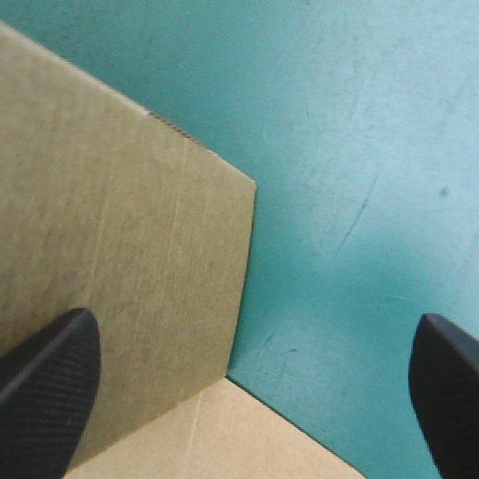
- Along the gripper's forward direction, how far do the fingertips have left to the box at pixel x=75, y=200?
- Roughly 1 centimetre ahead of the tips.
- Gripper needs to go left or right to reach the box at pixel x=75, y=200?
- The box at pixel x=75, y=200? left.
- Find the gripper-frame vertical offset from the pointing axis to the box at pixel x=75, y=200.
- That's 4 centimetres up, gripper frame.
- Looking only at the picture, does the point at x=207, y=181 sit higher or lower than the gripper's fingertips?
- The point at x=207, y=181 is higher in the picture.
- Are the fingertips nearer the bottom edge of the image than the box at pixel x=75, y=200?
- Yes.
